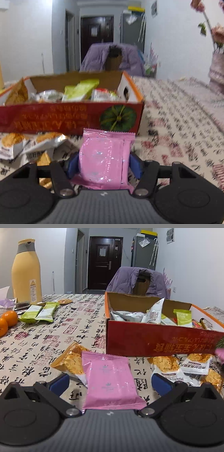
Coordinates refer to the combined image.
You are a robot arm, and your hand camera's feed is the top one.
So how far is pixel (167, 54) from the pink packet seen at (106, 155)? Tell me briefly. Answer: Straight line: 167.3 centimetres.
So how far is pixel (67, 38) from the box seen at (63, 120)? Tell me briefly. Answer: Straight line: 376.2 centimetres.
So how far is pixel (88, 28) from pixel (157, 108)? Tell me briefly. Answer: Straight line: 474.9 centimetres.
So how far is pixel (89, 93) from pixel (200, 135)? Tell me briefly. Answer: Straight line: 27.0 centimetres.
